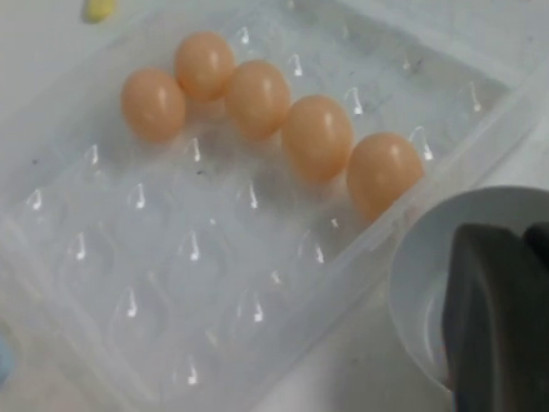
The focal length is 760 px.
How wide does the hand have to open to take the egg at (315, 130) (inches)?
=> Looks like 1.6 in.
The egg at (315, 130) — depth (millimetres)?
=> Somewhere near 440 mm.
